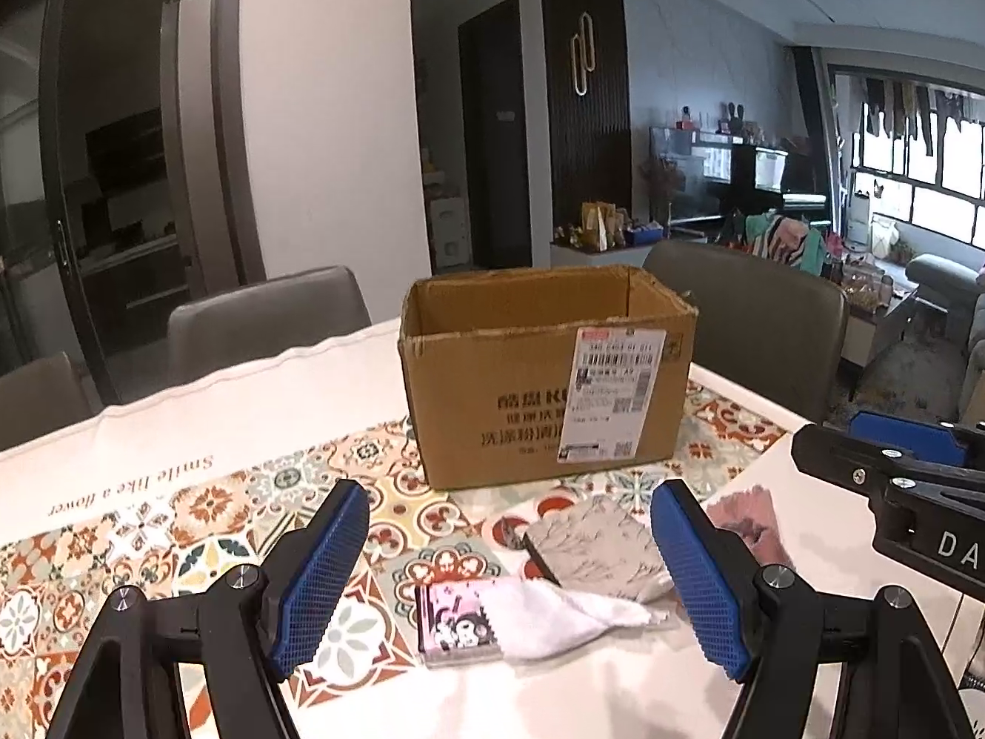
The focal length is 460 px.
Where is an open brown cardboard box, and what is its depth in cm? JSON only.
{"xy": [544, 396], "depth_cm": 35.6}
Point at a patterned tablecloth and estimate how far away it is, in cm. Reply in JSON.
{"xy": [144, 529], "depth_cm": 33.2}
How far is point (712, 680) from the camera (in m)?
0.216
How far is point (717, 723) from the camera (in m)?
0.188
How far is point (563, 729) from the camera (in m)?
0.201
